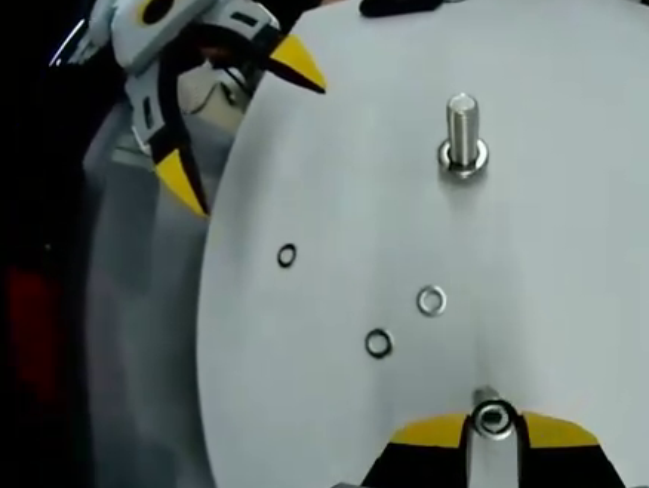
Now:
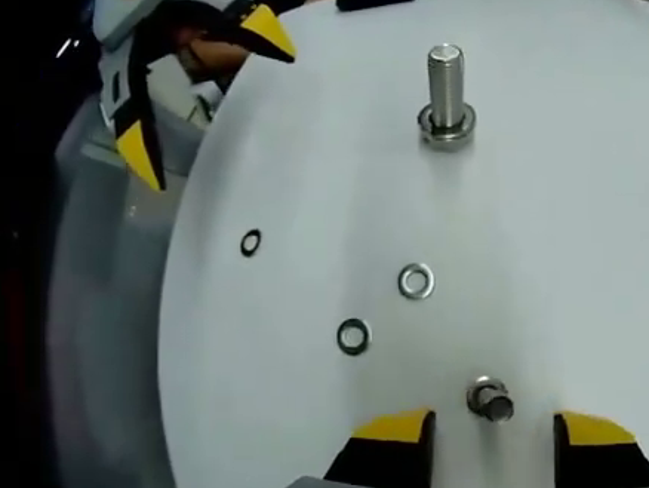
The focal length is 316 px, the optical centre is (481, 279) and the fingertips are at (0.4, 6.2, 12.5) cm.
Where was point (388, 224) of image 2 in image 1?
[409, 248]
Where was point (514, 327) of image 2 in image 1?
[515, 344]
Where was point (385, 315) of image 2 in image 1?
[406, 327]
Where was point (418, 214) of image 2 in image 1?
[435, 241]
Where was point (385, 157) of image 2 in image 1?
[407, 186]
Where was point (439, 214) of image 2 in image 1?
[454, 242]
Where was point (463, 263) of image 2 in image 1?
[474, 286]
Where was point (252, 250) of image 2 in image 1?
[288, 263]
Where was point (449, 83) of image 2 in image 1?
[465, 131]
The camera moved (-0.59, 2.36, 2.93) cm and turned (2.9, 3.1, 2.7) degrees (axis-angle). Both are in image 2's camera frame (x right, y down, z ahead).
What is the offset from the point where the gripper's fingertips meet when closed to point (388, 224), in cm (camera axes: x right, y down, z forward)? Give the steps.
Same point in image 1: (409, 248)
Lens distortion: small
Corrected for the turn = (409, 248) rotated by (-2.9, -3.1, -2.7) degrees = (390, 268)
Parallax in y = 268 − 224 = 44 px
Pixels from centre = 268 − 279 = -11 px
Depth = (focal length × move down − pixels from centre × move ahead) ÷ parallax = (316 × 2.36 − (-11) × 2.93) ÷ 44 = (745.76 − (-32.23)) ÷ 44 = 777.99 ÷ 44 = 17.7 cm
Right of the camera ≈ -5.4 cm
Down from the camera ≈ -3.2 cm
Offset = (right, down, depth) − fingertips = (-5.4, -3.2, 17.7) − (0.4, 6.2, 12.5) = (-5.8, -9.4, 5.2) cm
If I closed now, would that point be between the fingertips? no
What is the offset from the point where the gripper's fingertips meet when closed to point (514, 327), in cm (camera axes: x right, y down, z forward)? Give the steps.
Same point in image 1: (515, 344)
Lens distortion: small
Corrected for the turn = (515, 344) rotated by (-2.9, -3.1, -2.7) degrees = (502, 359)
Parallax in y = 359 − 327 = 32 px
Pixels from centre = 359 − 279 = 80 px
Depth = (focal length × move down − pixels from centre × move ahead) ÷ parallax = (316 × 2.36 − 80 × 2.93) ÷ 32 = (745.76 − 234.4) ÷ 32 = 511.36 ÷ 32 = 16.0 cm
Right of the camera = (x − centre x) × depth ÷ focal length = (514 − 481) × 16.0 ÷ 316 = 1.7 cm
Down from the camera = (y − centre y) × depth ÷ focal length = (327 − 279) × 16.0 ÷ 316 = 2.4 cm
Offset = (right, down, depth) − fingertips = (1.7, 2.4, 16.0) − (0.4, 6.2, 12.5) = (1.3, -3.8, 3.5) cm
If I closed now, would that point be between the fingertips? no
